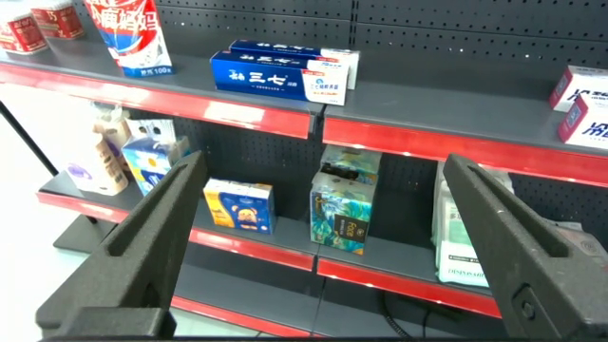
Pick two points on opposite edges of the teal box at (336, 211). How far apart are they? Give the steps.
Physical span ≈ 12.8 cm
Edges: (311, 205), (369, 220)
Span in the image = √((369 - 311)² + (220 - 205)²) = 60 px
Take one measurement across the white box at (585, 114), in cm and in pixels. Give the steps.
Physical span ≈ 6.9 cm
Edges: (582, 145), (588, 94)
Span in the image = √((588 - 582)² + (145 - 94)²) = 51 px
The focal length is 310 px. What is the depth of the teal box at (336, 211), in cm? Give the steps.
Distance from the camera = focal length · physical span / span in the image = 310 · 12.8 / 60 = 66.1 cm
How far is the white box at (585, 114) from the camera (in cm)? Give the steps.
Distance from the camera = focal length · physical span / span in the image = 310 · 6.9 / 51 = 41.9 cm
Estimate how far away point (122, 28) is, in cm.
52.3
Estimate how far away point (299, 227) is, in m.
0.824
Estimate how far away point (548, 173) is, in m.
0.436
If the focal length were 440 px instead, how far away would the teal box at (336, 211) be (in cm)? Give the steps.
Distance from the camera = focal length · physical span / span in the image = 440 · 12.8 / 60 = 93.9 cm
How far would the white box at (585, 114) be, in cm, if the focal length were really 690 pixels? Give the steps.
Distance from the camera = focal length · physical span / span in the image = 690 · 6.9 / 51 = 93.4 cm
